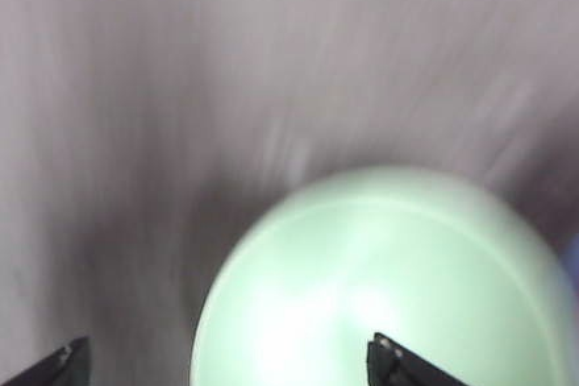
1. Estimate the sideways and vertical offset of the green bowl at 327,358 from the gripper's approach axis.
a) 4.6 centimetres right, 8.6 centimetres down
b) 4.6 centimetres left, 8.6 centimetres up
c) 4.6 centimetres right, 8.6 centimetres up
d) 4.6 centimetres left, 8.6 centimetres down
a) 4.6 centimetres right, 8.6 centimetres down
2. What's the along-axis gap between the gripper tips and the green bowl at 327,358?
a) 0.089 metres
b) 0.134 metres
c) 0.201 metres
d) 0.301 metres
b) 0.134 metres
